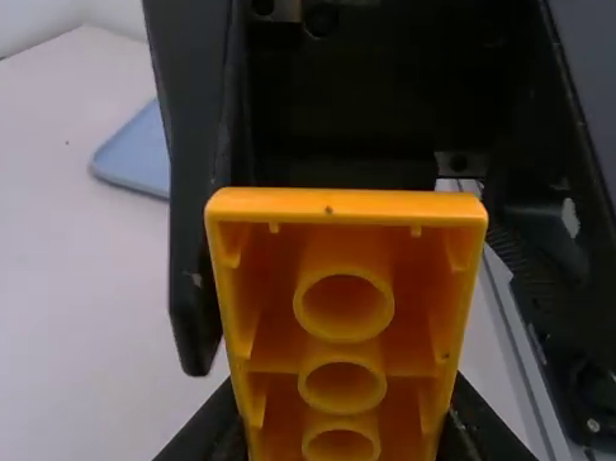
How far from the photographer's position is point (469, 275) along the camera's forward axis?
0.060m

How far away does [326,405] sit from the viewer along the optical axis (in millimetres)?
74

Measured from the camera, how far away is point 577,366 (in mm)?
435

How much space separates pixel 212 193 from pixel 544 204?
0.288 feet

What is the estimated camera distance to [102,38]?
858 millimetres

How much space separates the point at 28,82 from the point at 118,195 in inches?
10.53

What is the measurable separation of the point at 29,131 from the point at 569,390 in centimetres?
61.6

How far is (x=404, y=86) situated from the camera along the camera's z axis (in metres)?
0.122

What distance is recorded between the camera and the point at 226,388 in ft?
0.272

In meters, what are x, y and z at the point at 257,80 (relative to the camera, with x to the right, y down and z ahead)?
(-0.012, -0.038, 0.123)

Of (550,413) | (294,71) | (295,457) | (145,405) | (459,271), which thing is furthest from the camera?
(550,413)

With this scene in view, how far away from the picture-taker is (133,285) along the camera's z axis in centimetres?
43.5

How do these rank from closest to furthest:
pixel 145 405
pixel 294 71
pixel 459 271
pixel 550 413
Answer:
pixel 459 271 < pixel 294 71 < pixel 145 405 < pixel 550 413

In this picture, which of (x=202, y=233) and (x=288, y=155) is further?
(x=288, y=155)

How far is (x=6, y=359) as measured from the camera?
0.349m

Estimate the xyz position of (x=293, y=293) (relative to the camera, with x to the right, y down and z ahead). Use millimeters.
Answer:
(-2, 9, 73)

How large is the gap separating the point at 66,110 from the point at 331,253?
66.6cm

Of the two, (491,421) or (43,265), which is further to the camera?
(43,265)

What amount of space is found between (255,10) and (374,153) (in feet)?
0.158

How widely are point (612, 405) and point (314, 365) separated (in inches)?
17.91

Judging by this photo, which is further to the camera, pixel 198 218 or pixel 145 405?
pixel 145 405

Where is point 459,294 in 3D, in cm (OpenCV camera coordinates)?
(1.9, 0.8, 6.2)

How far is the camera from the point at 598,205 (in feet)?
0.243
